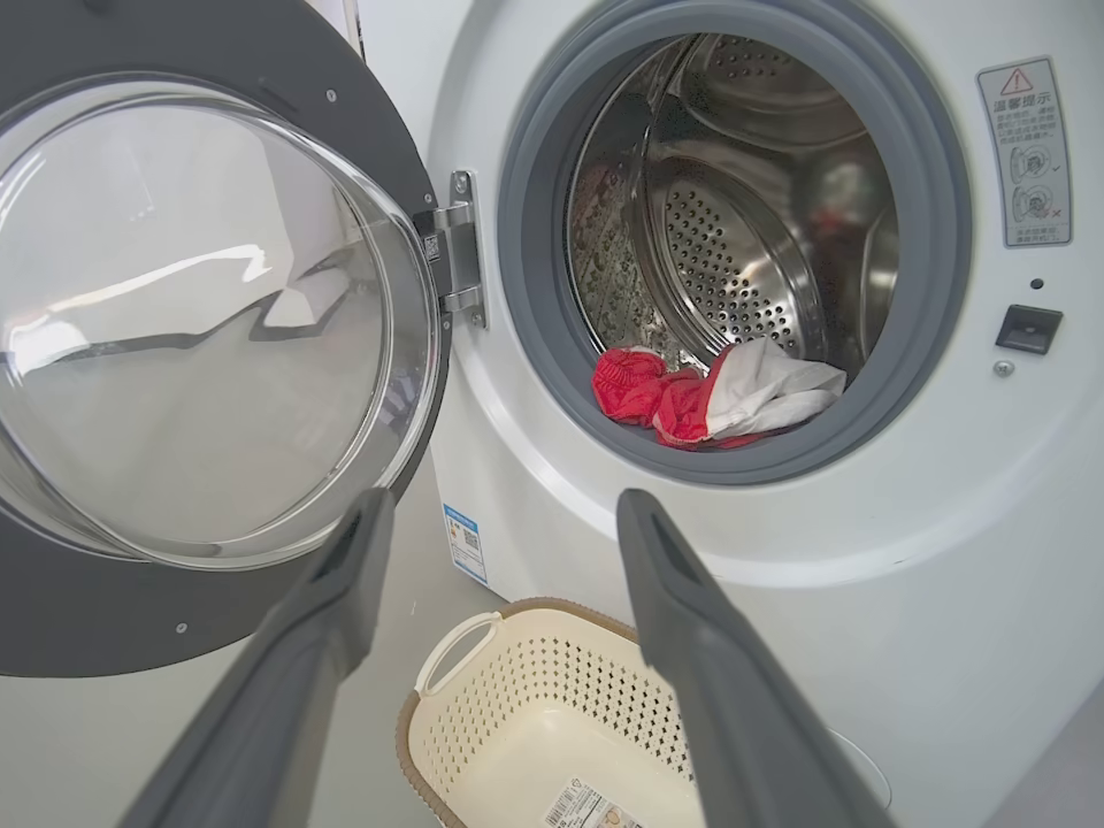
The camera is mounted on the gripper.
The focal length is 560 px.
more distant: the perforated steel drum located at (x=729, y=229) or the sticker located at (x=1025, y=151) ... The perforated steel drum.
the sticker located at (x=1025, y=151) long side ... 8.2 centimetres.
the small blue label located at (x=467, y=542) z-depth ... 72.7 centimetres.
